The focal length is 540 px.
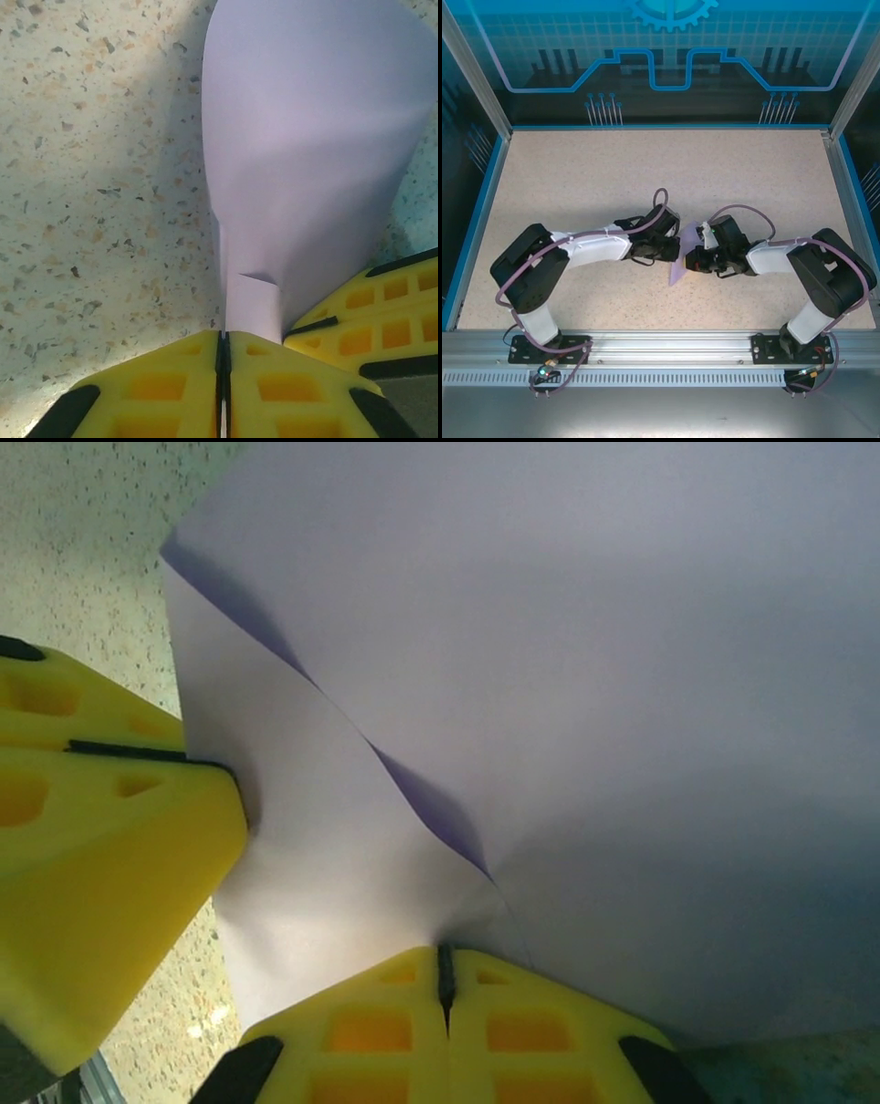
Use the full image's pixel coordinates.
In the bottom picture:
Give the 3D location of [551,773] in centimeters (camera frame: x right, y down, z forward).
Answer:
(1.6, -0.1, 7.8)

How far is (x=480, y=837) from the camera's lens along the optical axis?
8.7 centimetres

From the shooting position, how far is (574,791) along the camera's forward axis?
0.08 metres

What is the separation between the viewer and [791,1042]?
0.06 m

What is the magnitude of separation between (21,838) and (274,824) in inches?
2.31

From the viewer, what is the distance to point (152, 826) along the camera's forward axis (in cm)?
7.6

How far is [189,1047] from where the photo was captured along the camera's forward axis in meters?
0.19

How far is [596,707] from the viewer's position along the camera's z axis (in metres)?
0.07

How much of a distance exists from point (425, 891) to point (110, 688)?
0.213 ft

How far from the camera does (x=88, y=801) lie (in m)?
0.07

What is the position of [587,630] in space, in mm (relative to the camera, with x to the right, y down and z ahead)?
(20, -20, 73)

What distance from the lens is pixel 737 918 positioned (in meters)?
0.06

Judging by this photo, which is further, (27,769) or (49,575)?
(49,575)

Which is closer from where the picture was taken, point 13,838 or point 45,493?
point 13,838

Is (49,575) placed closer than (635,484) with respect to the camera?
No

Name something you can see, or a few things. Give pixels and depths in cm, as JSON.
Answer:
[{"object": "paper", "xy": [592, 676], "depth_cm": 7.3}]

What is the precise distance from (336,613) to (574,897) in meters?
0.07

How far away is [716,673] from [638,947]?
0.04 m
